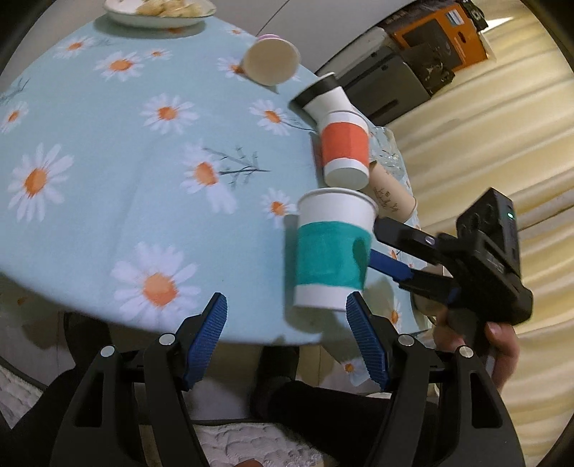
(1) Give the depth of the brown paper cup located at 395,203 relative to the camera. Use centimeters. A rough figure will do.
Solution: about 28 cm
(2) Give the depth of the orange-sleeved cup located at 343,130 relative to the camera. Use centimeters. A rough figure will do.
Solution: about 24 cm
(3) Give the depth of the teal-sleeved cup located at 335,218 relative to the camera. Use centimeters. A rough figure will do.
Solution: about 16 cm
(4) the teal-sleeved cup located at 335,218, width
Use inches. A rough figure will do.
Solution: about 2 in
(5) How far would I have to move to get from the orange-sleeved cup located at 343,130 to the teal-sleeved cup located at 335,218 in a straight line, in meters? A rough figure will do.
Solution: about 0.14 m
